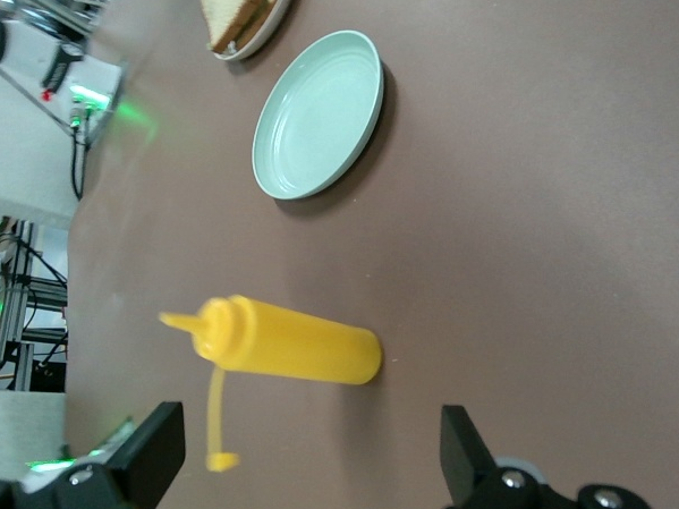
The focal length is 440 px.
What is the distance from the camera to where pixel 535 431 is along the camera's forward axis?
0.872ft

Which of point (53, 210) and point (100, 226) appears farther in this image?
point (53, 210)

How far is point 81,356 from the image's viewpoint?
0.82 m

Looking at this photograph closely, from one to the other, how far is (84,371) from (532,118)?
0.82 metres

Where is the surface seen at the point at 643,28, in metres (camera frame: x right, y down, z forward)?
(0.202, -0.150, 0.286)

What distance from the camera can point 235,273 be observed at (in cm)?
54.0

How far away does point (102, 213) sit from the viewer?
0.96 m

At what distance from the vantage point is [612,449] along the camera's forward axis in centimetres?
23.7

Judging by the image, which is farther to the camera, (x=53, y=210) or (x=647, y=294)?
(x=53, y=210)

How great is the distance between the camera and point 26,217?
1.14 m

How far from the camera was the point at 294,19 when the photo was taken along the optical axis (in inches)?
24.08

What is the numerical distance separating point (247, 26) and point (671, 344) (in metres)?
0.67

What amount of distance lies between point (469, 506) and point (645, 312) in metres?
0.21

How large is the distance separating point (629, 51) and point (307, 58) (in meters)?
0.34

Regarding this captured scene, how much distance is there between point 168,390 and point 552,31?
1.889 feet

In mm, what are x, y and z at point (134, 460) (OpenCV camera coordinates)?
(-54, 54, 115)

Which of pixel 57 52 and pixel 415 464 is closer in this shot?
pixel 415 464

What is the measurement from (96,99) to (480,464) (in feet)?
4.18

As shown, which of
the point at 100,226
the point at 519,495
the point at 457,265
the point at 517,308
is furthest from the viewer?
the point at 100,226

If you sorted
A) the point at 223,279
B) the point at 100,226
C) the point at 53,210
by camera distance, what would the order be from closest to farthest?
1. the point at 223,279
2. the point at 100,226
3. the point at 53,210

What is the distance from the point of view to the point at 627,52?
11.38 inches

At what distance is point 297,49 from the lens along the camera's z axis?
0.58 metres

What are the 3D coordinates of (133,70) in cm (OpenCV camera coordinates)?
(-51.8, -46.2, 110.1)
